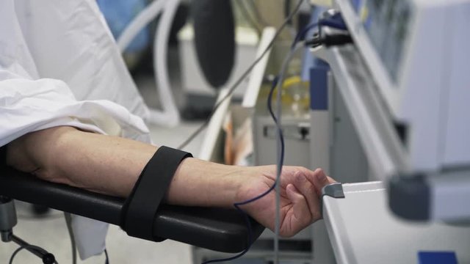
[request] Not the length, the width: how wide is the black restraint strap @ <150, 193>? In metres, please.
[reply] To fit around the black restraint strap @ <150, 193>, the fingers should spread 0.046m.
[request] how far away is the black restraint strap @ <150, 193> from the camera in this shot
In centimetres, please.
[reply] The camera sees the black restraint strap @ <150, 193> at a depth of 152.6cm.
